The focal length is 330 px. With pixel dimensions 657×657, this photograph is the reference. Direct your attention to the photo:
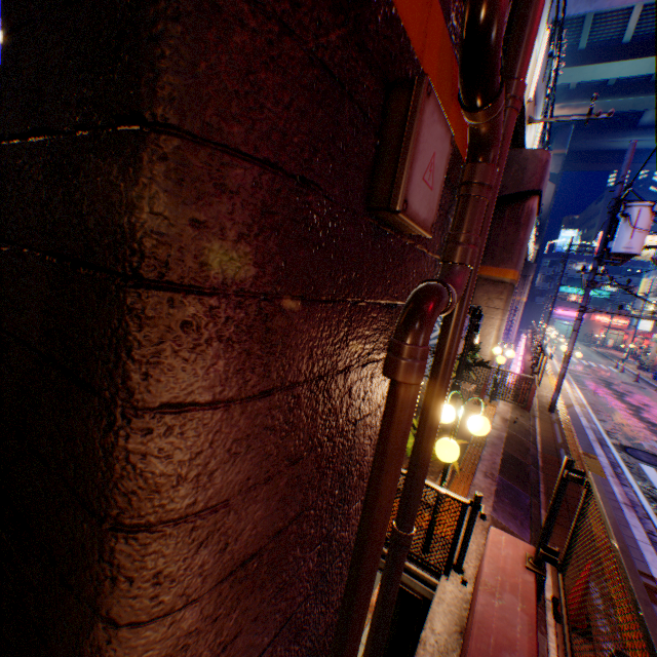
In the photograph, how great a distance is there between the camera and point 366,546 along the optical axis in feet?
7.02

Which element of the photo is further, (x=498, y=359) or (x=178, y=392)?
(x=498, y=359)

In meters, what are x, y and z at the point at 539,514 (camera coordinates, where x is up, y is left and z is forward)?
(-3.53, -4.00, 6.23)

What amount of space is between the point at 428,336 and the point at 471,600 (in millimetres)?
3531

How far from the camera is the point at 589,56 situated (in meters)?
25.5

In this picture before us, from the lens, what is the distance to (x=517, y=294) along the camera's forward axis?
4006 centimetres

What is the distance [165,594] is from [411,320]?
1.64 m

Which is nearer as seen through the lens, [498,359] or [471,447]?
[471,447]

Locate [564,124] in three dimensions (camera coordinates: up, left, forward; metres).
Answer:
(22.68, -26.22, 36.56)

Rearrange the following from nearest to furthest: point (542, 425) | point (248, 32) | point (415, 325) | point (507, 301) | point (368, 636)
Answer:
point (248, 32), point (415, 325), point (368, 636), point (542, 425), point (507, 301)

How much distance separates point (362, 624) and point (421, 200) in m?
2.77

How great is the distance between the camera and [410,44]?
1474mm

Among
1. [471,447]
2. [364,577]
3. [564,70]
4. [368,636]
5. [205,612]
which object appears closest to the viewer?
[205,612]

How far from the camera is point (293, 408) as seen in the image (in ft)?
4.85

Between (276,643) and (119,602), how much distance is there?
1305mm

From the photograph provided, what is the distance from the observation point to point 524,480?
716cm

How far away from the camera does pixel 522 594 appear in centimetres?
320

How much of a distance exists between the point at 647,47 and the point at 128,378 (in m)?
38.8

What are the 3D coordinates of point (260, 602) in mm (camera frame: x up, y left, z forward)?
(-1373, 343, 1648)

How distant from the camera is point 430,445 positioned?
9.89ft

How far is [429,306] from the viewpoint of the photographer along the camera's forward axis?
197 centimetres

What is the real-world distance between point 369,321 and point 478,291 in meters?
12.8

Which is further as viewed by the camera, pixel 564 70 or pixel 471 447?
pixel 564 70
